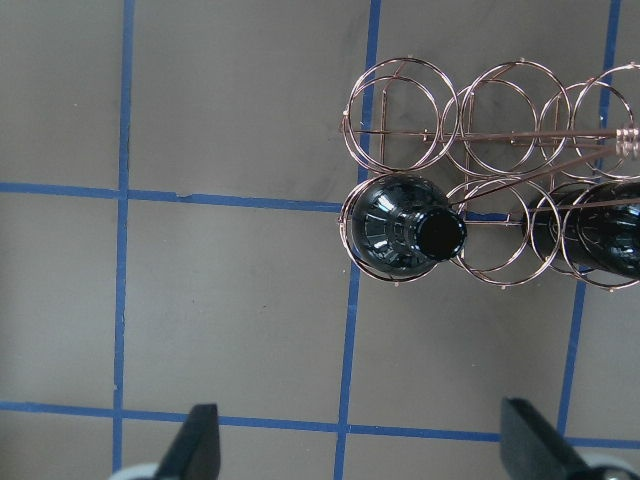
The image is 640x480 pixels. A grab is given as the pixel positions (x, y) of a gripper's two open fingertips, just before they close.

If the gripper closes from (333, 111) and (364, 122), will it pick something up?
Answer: Yes

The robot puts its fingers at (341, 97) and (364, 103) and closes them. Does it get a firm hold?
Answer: Yes

